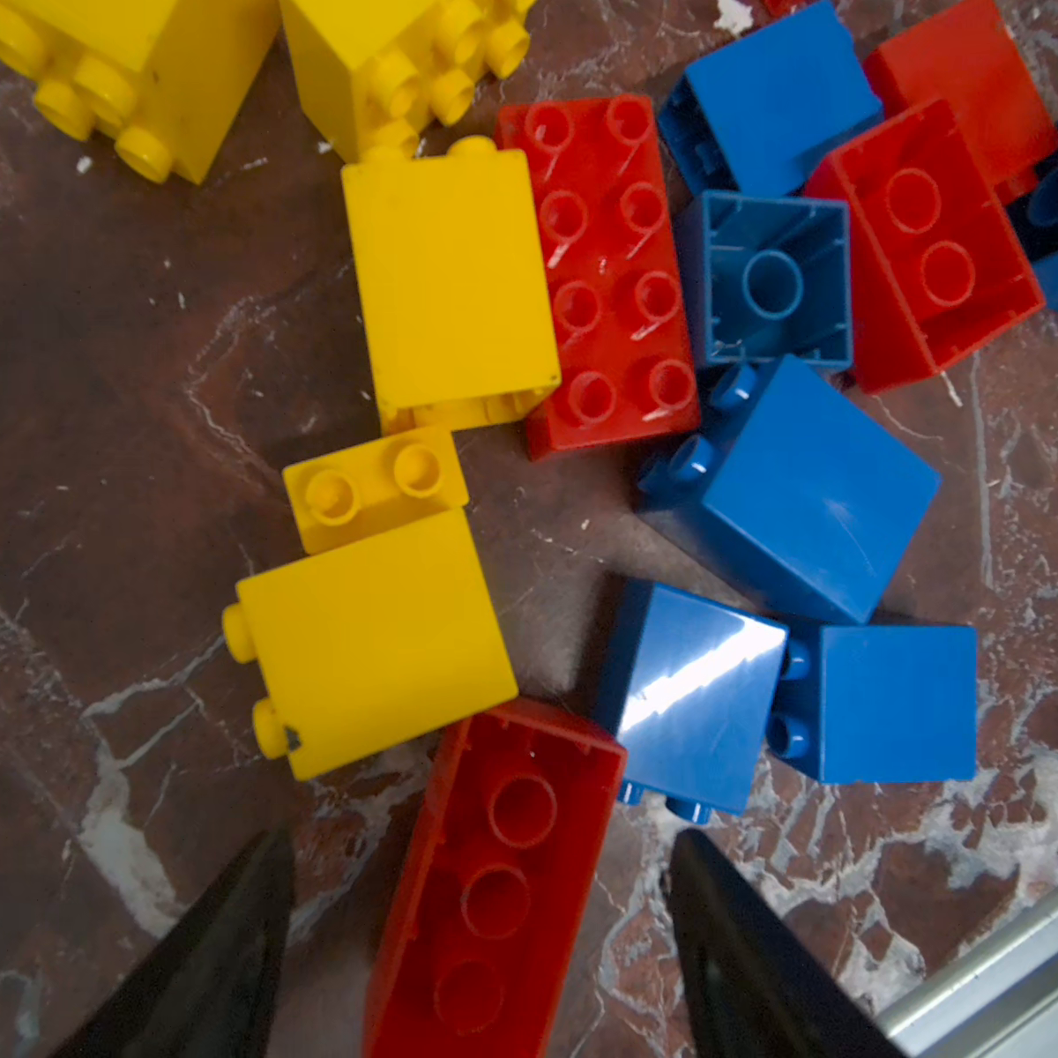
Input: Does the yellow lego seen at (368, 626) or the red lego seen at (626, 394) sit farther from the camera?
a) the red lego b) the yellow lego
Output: a
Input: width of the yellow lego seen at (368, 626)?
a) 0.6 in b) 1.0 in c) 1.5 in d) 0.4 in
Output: c
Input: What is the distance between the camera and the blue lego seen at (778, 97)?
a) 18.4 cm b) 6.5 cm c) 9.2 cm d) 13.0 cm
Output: d
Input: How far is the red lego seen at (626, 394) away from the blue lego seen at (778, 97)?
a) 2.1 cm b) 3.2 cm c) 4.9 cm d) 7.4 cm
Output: d
